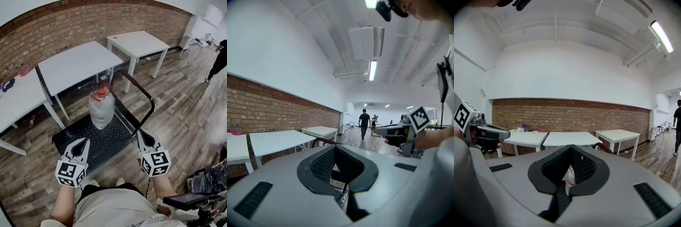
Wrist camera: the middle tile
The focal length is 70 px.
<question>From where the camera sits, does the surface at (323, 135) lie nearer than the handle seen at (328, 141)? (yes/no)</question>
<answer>no</answer>
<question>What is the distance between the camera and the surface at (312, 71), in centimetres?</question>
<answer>approx. 132.1 cm</answer>
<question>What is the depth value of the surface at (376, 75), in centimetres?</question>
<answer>approx. 295.3 cm</answer>
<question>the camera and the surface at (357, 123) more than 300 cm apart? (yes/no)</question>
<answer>yes</answer>
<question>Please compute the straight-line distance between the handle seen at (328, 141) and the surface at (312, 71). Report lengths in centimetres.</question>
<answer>approx. 153.0 cm</answer>
